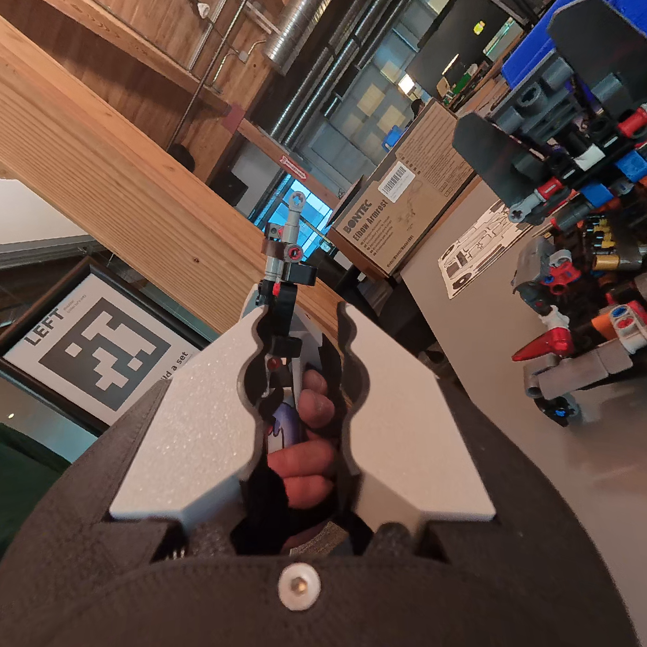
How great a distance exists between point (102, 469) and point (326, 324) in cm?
58.2

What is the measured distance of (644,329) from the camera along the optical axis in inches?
5.34

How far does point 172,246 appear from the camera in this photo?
24.84 inches

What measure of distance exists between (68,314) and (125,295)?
9.8cm

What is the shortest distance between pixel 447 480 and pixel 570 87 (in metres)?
0.146

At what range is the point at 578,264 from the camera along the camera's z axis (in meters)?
0.198

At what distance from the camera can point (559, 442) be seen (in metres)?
0.167

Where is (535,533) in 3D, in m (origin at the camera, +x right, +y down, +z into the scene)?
(0.036, 0.036, 0.061)

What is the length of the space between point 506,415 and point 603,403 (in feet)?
0.160

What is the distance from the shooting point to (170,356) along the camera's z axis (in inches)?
25.83

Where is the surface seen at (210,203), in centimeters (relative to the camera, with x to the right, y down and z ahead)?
(-21.7, -22.5, 67.0)

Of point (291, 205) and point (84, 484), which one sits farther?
point (291, 205)

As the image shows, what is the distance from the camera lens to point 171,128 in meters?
4.607

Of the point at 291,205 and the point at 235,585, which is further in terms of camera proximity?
the point at 291,205

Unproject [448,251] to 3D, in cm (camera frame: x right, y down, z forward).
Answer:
(17.1, -9.9, 51.2)

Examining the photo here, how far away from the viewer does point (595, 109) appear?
0.154 m

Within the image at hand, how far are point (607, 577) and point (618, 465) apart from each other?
110 millimetres

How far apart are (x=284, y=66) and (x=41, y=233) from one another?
3.440 m

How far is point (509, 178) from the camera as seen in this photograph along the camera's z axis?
173 millimetres

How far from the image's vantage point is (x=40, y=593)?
47 mm
